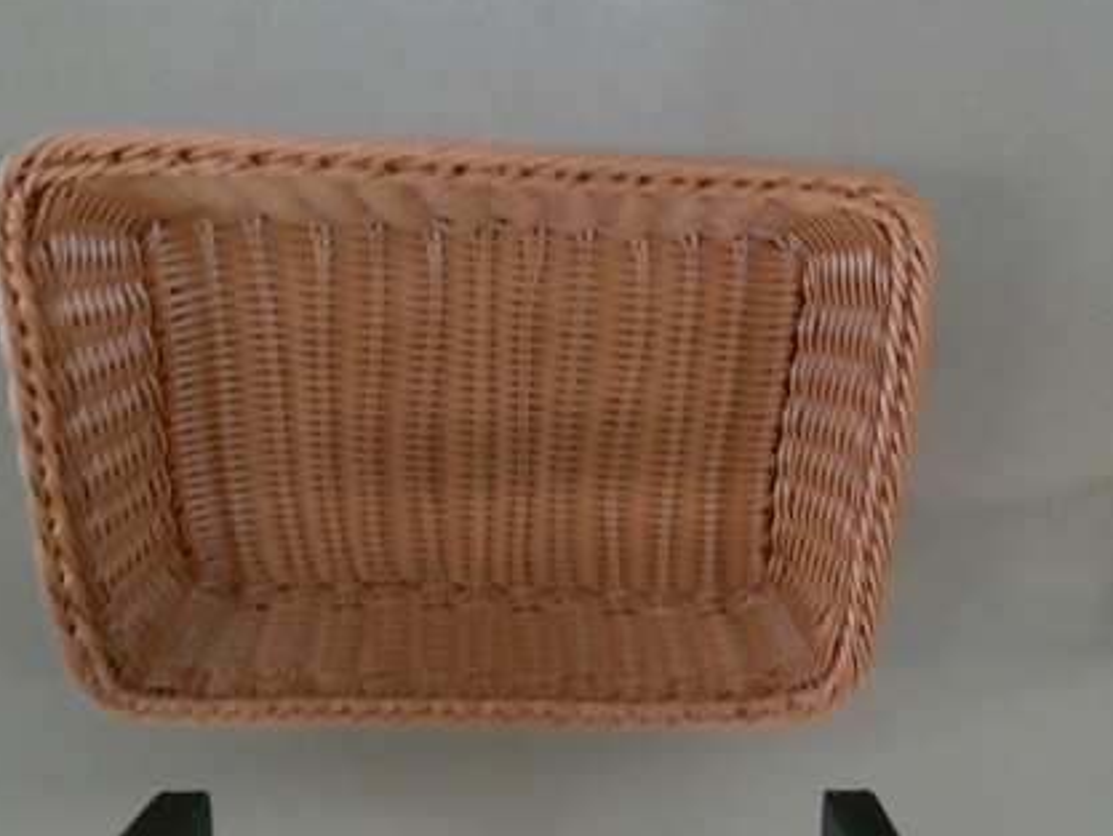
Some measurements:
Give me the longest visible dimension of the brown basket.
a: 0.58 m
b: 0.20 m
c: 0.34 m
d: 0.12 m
c

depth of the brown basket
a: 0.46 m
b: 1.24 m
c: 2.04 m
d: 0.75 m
a

